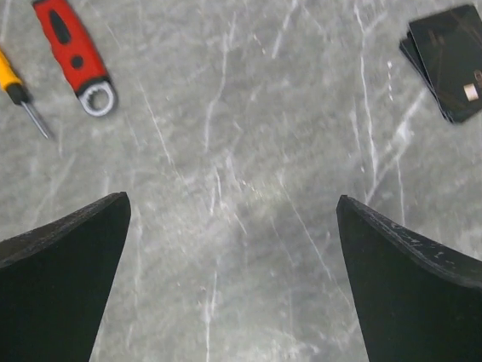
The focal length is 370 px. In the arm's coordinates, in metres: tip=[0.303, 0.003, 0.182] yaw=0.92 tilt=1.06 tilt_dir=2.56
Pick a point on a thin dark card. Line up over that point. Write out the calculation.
Thin dark card: at (454, 48)
Going straight down, the gripper lands at: (263, 213)
Error right in the image ≈ 0.162 m
Error up in the image ≈ 0.139 m
Image right, in the arm's axes = (cos(yaw), sin(yaw)) = (cos(0.92), sin(0.92)) = (0.606, 0.796)
Image up, in the arm's axes = (-sin(yaw), cos(yaw)) = (-0.796, 0.606)
Move = error right × image right + error up × image up = 0.162 × (0.606, 0.796) + 0.139 × (-0.796, 0.606) = (-0.012, 0.213) m
Target = tip + move = (0.303, 0.003) + (-0.012, 0.213) = (0.291, 0.216) m
Length of the move = √((-0.012)² + 0.213²) = 0.213 m
Already lined up (within 0.02 m)? 0.213 ≥ 0.02, so no
